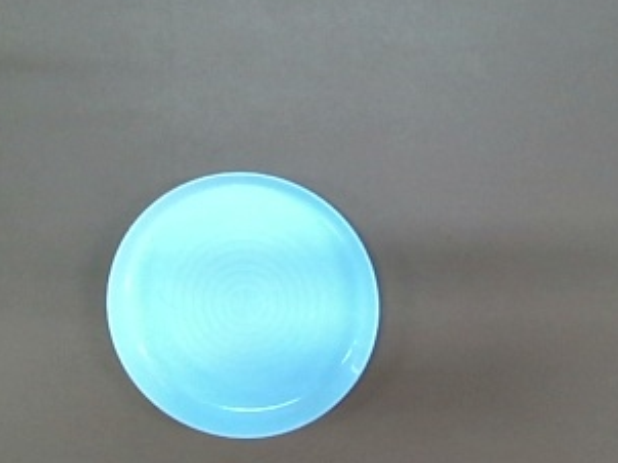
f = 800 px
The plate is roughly 18.4 cm across.
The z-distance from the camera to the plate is 54.5 cm.
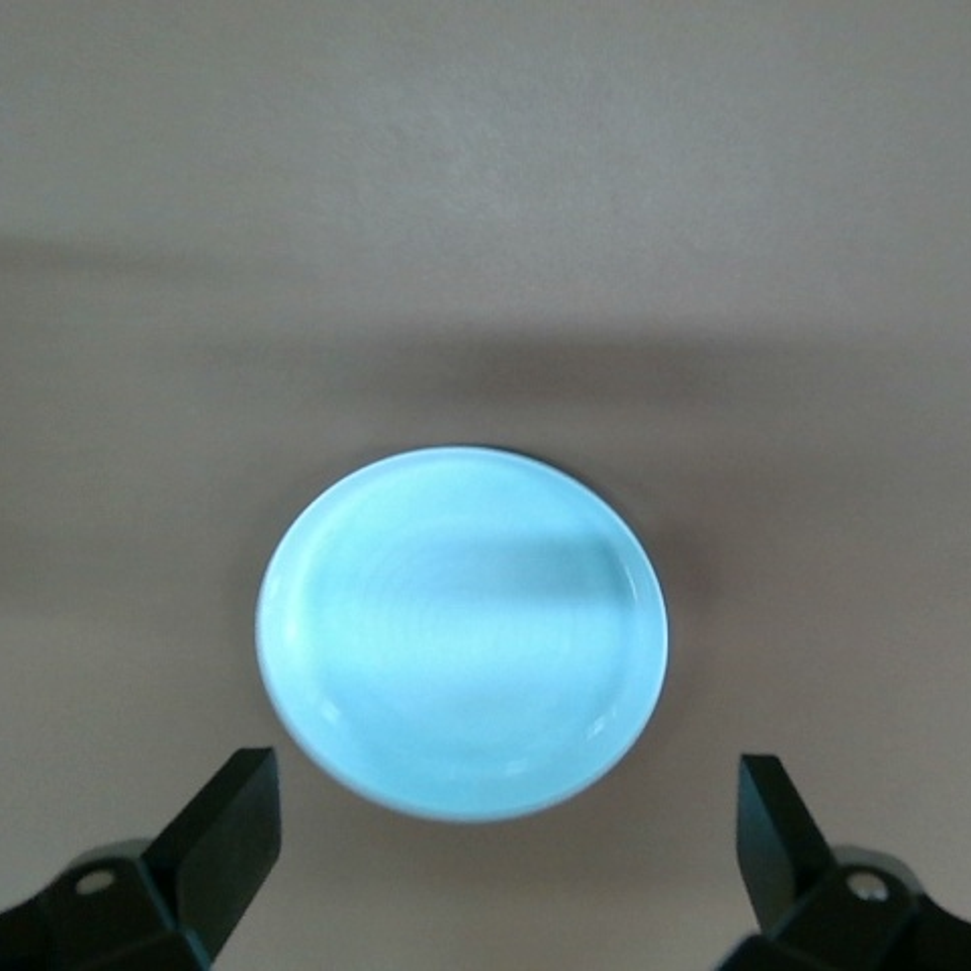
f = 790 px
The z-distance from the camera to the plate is 35.9 cm.
